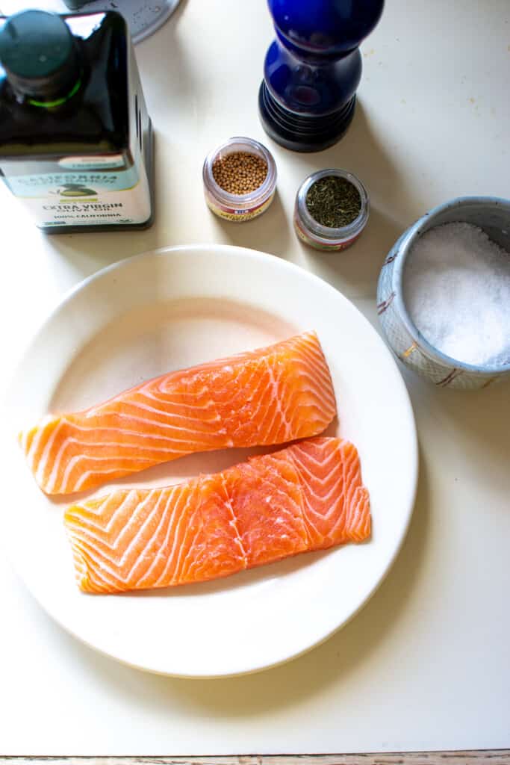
Give the depth of the raw salmon fillet at (187,417) relative to the camera. 19.3 in
What's the distance to the glass spice jar at (238,200) from the camera position? 19.4 in
depth from camera for pixel (243,615) 19.0 in
Work out how far pixel (367,580) is from the glass spice jar at (238,200). 9.4 in
How far does the camera sit from pixel (367,580)? 18.9 in
What's the distance from my viewpoint to pixel (434,121)? 21.3 in
Is the camera more than 10 in away from pixel (288,213)? yes
